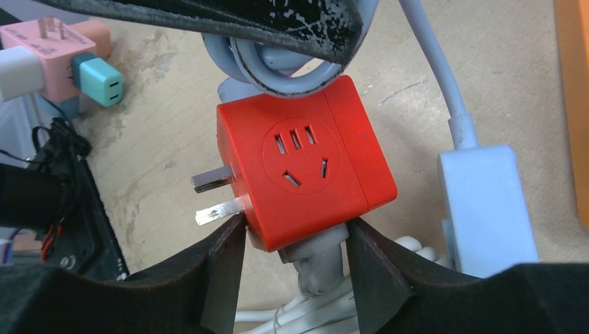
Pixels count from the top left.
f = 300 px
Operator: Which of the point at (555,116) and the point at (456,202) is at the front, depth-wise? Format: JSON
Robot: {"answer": "point at (456,202)"}
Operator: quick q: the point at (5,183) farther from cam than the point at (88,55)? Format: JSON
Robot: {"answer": false}
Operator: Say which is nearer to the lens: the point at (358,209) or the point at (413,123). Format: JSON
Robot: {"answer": "point at (358,209)"}
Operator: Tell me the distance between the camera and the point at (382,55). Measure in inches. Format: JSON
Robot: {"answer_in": 8.7}
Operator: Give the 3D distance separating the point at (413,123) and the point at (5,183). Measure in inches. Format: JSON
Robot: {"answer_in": 14.5}
